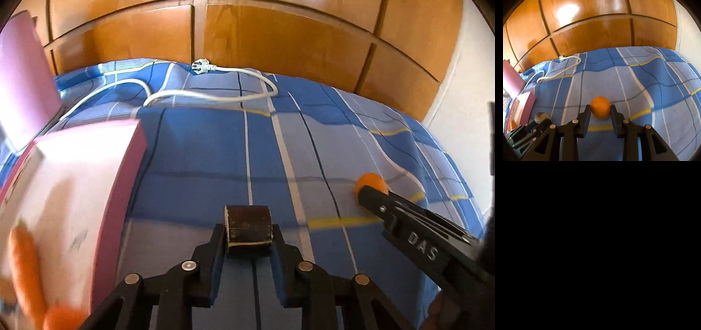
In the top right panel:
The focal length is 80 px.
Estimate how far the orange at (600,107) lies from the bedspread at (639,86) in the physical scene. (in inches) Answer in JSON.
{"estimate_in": 3.9}
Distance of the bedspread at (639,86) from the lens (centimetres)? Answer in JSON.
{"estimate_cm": 15.2}
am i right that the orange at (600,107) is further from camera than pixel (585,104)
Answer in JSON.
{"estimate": false}
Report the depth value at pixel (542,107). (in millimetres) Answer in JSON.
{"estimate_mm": 163}
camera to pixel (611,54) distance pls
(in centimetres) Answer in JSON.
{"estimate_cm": 25.9}
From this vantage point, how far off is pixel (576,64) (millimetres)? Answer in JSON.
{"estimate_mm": 248}
